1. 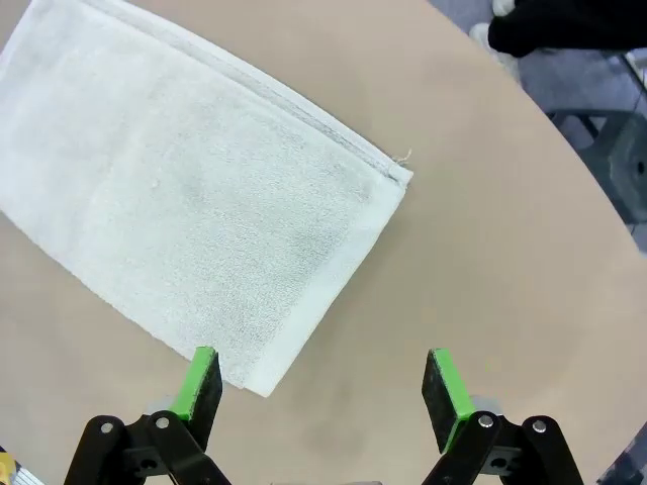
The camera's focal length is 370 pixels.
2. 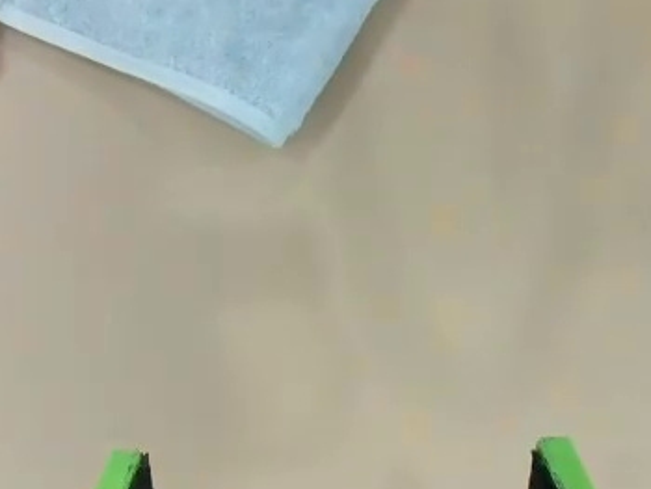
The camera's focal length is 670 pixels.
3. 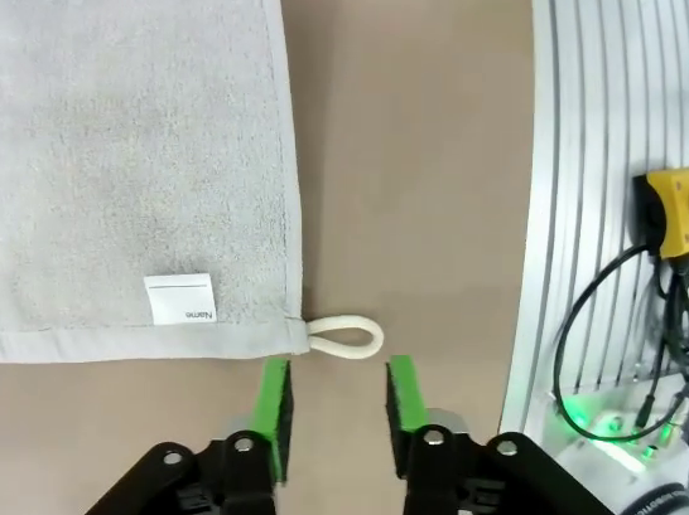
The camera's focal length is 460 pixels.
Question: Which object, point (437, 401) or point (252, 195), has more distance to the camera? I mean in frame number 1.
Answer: point (252, 195)

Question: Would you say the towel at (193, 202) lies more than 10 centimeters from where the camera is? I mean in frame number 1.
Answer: yes

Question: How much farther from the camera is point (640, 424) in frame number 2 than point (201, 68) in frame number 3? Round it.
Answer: 11 centimeters

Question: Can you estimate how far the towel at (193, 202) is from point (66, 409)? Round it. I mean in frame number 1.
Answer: 23 centimeters

